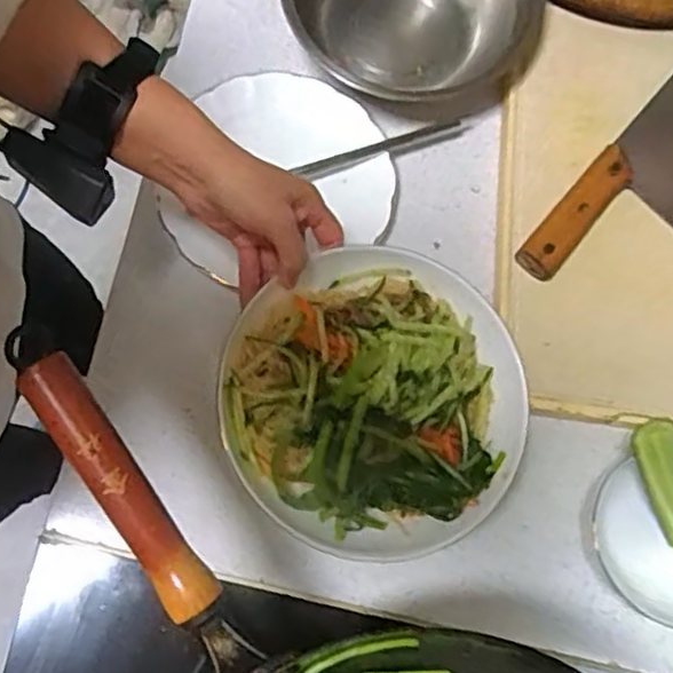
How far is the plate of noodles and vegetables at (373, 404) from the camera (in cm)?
46.7
